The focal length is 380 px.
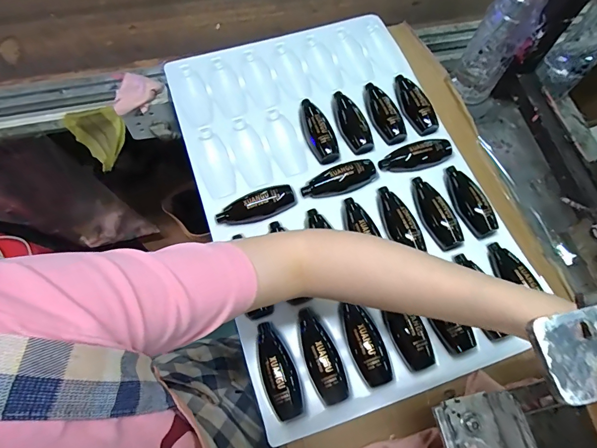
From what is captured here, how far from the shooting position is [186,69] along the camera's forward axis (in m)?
0.573

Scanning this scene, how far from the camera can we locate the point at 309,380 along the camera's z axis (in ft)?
1.380

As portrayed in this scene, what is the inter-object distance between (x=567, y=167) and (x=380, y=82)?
11.02 inches

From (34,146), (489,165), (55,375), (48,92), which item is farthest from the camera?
(34,146)

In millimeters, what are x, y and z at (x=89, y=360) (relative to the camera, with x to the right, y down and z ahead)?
(-104, 68, 187)

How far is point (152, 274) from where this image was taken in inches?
9.28

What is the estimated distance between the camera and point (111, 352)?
200 mm

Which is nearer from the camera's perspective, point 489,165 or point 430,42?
point 489,165

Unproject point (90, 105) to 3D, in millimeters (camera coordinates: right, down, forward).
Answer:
(-366, -210, 661)

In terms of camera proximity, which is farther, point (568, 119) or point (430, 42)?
point (430, 42)

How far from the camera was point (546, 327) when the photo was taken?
14.7cm

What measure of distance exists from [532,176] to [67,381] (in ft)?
1.983

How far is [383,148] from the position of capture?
1.727 feet

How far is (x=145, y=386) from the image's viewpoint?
0.224 meters

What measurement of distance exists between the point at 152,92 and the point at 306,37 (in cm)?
27.1

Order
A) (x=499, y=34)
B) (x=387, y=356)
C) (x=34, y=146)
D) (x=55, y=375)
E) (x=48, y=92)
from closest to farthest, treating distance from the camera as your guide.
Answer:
(x=55, y=375) < (x=387, y=356) < (x=499, y=34) < (x=48, y=92) < (x=34, y=146)

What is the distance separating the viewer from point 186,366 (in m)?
0.536

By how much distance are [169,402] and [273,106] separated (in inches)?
16.69

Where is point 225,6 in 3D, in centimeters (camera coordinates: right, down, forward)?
(-14.3, -42.5, 73.3)

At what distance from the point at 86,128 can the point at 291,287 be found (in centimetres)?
57.9

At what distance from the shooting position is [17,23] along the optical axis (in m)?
0.709

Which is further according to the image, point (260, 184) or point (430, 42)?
point (430, 42)

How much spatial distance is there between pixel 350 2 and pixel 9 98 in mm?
642
